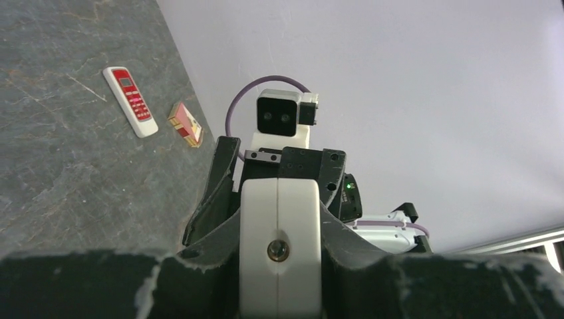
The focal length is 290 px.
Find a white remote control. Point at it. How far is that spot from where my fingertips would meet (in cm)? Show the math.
Where the fingertips would meet: at (282, 196), depth: about 14.9 cm
White remote control: at (116, 73), depth: about 50.8 cm
Forward = object depth - fingertip depth = 50.8 - 14.9 = 35.9 cm
Right of the fingertips: about -30.1 cm
Down from the fingertips: about -17.4 cm
Distance = sqrt(forward^2 + right^2 + down^2) = sqrt(35.9^2 + (-30.1)^2 + (-17.4)^2) = 50.0 cm
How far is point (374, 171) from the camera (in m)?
0.82
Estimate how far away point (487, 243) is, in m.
0.81
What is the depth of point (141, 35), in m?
0.65
